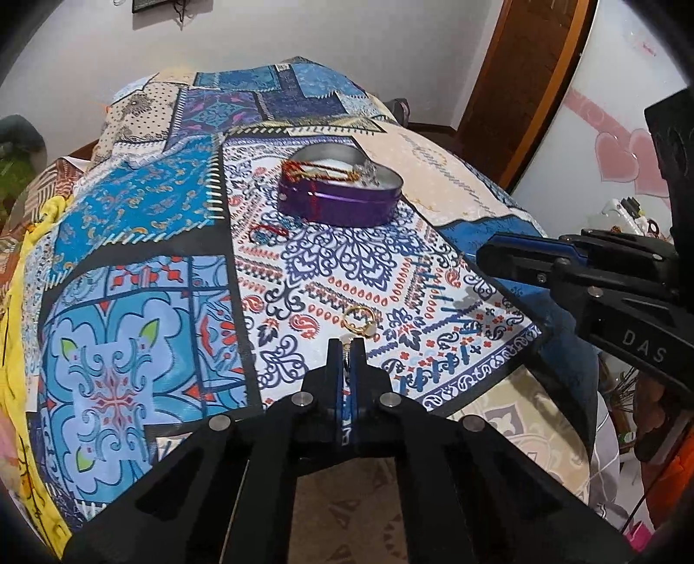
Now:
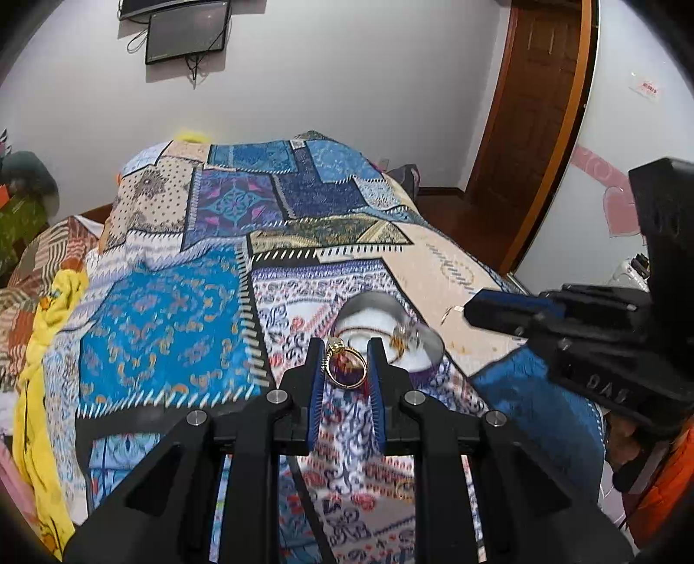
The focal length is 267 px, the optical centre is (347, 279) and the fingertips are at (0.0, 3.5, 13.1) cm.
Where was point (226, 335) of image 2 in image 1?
[192, 187]
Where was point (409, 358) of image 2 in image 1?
[362, 182]
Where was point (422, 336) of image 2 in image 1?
[377, 171]
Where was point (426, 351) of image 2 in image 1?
[381, 181]
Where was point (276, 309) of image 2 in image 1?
[242, 164]
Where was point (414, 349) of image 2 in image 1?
[368, 181]
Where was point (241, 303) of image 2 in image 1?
[210, 163]
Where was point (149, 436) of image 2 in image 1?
[100, 268]
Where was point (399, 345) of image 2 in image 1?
[354, 178]
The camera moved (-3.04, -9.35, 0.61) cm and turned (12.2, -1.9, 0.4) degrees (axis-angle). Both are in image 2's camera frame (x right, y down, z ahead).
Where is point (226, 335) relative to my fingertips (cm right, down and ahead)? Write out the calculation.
In image 1: (192, 187)
Lens distortion: too large to triangulate
Depth ≈ 23.2 cm
Right of the camera ≈ -11.6 cm
Down from the camera ≈ 5.4 cm
From the fingertips = (right, down, depth) − fingertips = (-11.6, 5.4, 23.2) − (0.0, 3.5, 13.1) = (-11.6, 1.9, 10.1) cm
Between the fingers? no
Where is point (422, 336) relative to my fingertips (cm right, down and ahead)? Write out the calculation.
In image 1: (377, 171)
Lens distortion: too large to triangulate
Depth ≈ 22.4 cm
Right of the camera ≈ 6.5 cm
Down from the camera ≈ 5.0 cm
From the fingertips = (right, down, depth) − fingertips = (6.5, 5.0, 22.4) − (0.0, 3.5, 13.1) = (6.5, 1.5, 9.3) cm
Between the fingers? no
